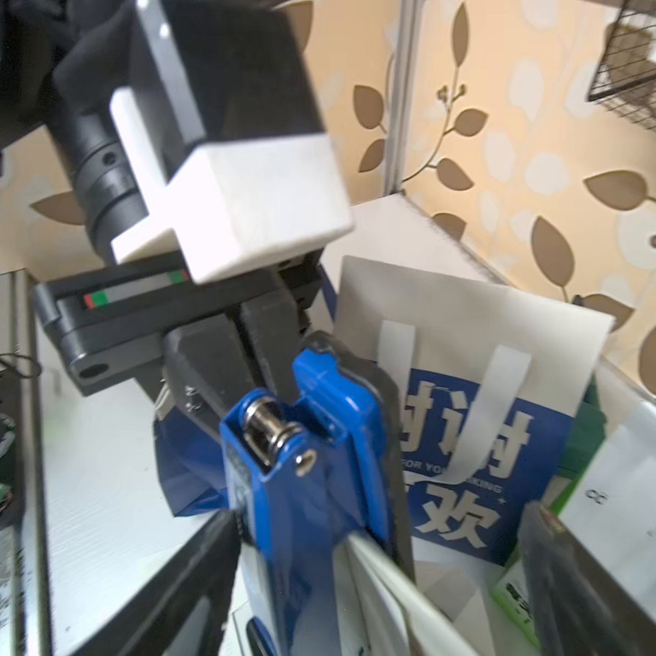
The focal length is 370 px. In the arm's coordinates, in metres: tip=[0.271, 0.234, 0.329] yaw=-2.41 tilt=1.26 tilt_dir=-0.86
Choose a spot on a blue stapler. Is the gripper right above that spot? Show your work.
Blue stapler: at (293, 482)
Where the gripper would land: (375, 530)
Error right in the picture ≈ -0.019 m
Error up in the picture ≈ 0.001 m
Picture right, in the arm's axes = (cos(yaw), sin(yaw)) = (cos(-2.41), sin(-2.41)) = (-0.744, -0.668)
Picture up, in the arm's axes = (-sin(yaw), cos(yaw)) = (0.668, -0.744)
Move = error right · picture right + error up · picture up = -0.019 · (-0.744, -0.668) + 0.001 · (0.668, -0.744) = (0.015, 0.012) m
New position = tip + move = (0.271, 0.234) + (0.015, 0.012) = (0.286, 0.246) m
Length of the move = √(0.015² + 0.012²) = 0.019 m
Lined up (within 0.02 m)? 0.019 < 0.02, so yes
